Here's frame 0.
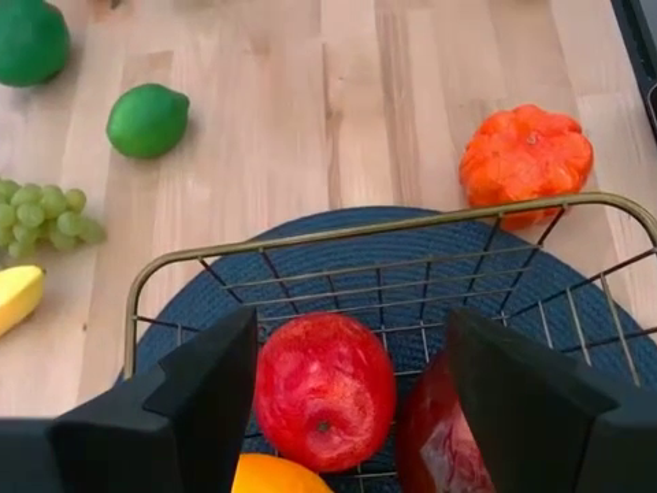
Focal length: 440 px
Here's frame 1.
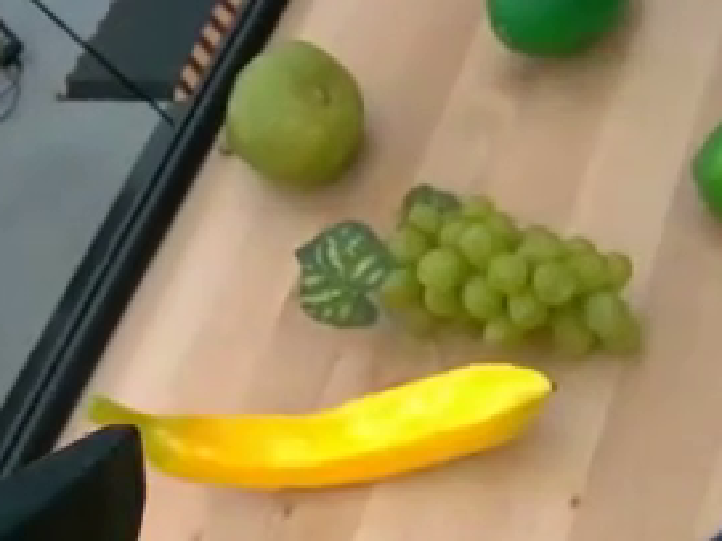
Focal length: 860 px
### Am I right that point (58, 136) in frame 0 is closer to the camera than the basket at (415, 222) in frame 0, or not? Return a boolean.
False

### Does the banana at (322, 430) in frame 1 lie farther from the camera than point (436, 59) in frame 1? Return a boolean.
False

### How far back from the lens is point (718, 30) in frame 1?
Roughly 43.9 centimeters.

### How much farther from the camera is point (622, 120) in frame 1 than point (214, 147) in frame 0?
7.0 centimeters.

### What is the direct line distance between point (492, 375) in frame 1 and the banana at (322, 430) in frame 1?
Roughly 8.5 centimeters.

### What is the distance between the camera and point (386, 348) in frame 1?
Roughly 42.8 centimeters.

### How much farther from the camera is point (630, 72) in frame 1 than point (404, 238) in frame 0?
13.2 centimeters.

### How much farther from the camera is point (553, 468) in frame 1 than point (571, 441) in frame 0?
29.7 centimeters.

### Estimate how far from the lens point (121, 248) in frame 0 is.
Roughly 34.6 centimeters.

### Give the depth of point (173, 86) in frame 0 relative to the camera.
Roughly 39.4 centimeters.

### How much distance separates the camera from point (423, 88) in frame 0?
Roughly 35.9 centimeters.

